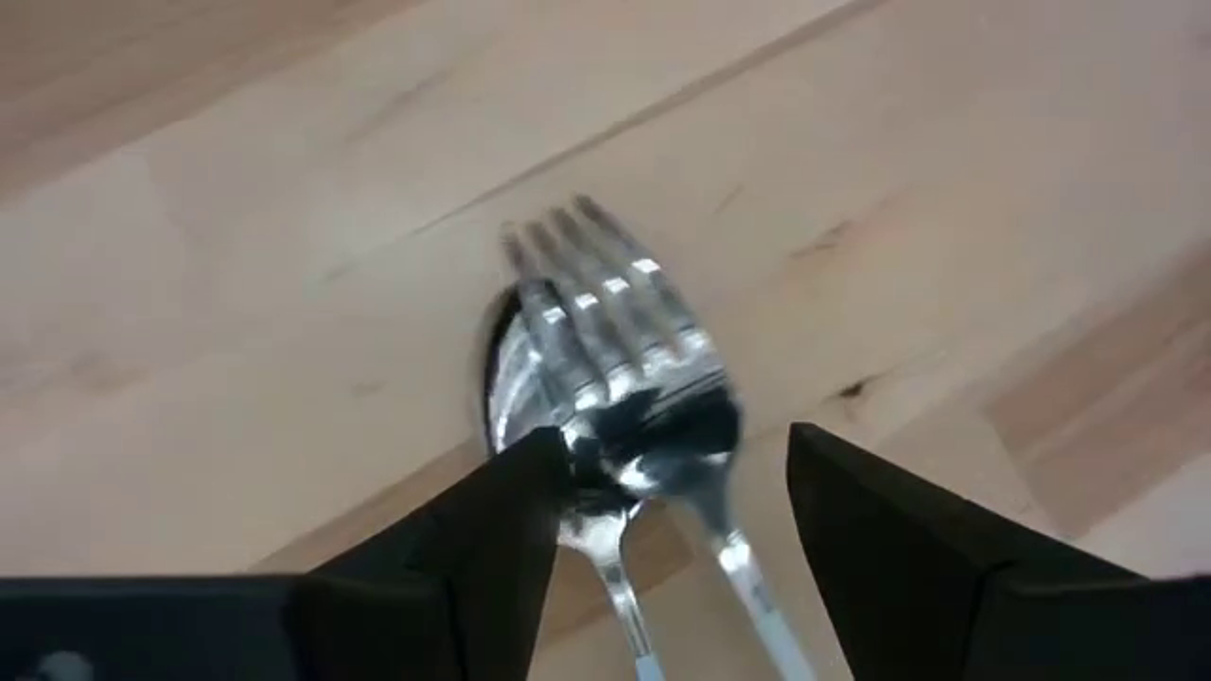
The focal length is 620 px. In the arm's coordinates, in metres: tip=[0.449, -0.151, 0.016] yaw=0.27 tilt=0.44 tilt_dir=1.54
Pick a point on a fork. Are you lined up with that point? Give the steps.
Fork: at (615, 322)
Spot straight below the gripper: (658, 449)
Gap right in the picture ≈ -0.008 m
Gap up in the picture ≈ 0.024 m
Picture right, in the arm's axes = (cos(yaw), sin(yaw)) = (cos(0.27), sin(0.27)) = (0.964, 0.267)
Picture up, in the arm's axes = (-sin(yaw), cos(yaw)) = (-0.267, 0.964)
Move = gap right × picture right + gap up × picture up = -0.008 × (0.964, 0.267) + 0.024 × (-0.267, 0.964) = (-0.014, 0.021) m
New position = tip + move = (0.449, -0.151) + (-0.014, 0.021) = (0.435, -0.130) m
Length of the move = √((-0.014)² + 0.021²) = 0.025 m
Lined up (within 0.02 m)? 0.025 ≥ 0.02, so no
